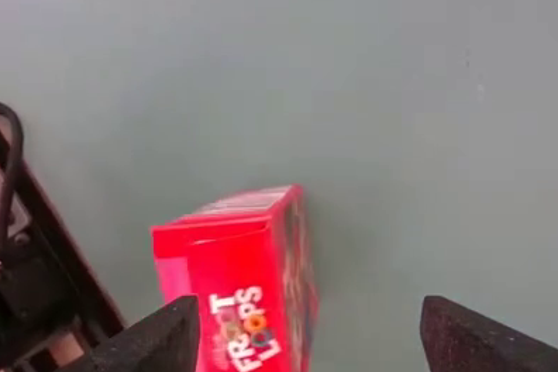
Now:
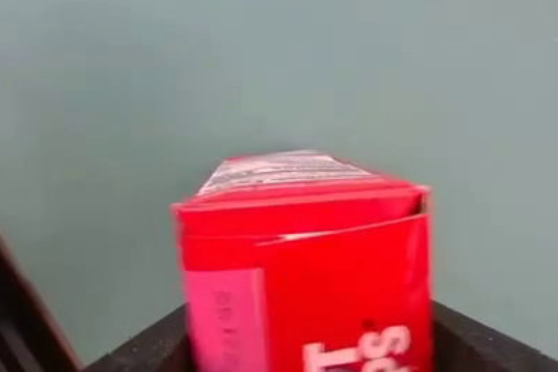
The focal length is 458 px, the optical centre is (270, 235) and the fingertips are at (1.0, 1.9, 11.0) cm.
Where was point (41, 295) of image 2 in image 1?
[112, 297]
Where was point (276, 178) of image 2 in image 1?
[217, 211]
